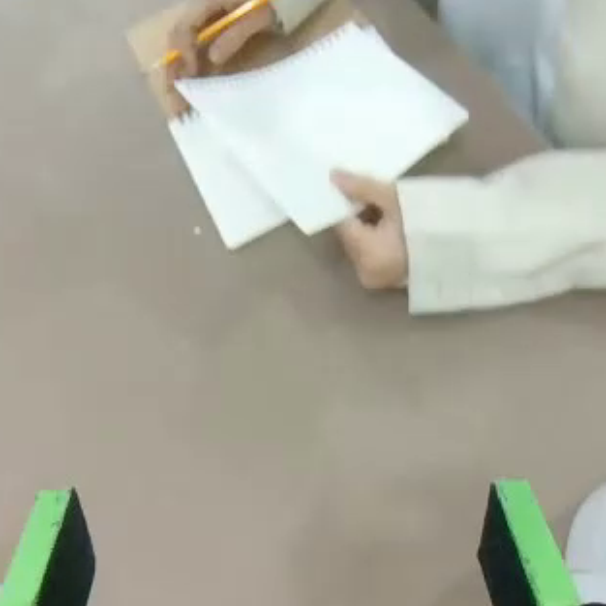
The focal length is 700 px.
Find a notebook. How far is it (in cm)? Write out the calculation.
Pixel: (264, 136)
Opposite edges: (193, 176), (440, 90)
Size in the image = √((440 - 193)² + (176 - 90)²) = 262 px
True size ≈ 22.7 cm
Distance from the camera = focal length × true size / size in the image = 700 × 22.7 / 262 = 60.6 cm
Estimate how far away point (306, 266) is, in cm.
55.5
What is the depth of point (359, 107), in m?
0.589
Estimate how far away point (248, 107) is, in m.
0.598
